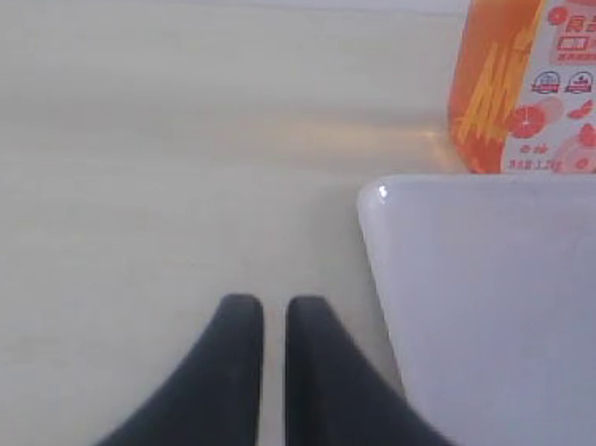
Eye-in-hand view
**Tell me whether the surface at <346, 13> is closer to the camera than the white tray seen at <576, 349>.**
No

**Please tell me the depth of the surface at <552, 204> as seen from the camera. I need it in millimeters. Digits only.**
454

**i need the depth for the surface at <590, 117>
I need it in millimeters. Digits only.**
448

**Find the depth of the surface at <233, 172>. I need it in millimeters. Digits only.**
464

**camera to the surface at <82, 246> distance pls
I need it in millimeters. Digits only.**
404

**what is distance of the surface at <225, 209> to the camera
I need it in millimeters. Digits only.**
436

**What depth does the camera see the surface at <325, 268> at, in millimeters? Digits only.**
402

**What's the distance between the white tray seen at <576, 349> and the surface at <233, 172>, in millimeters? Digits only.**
210

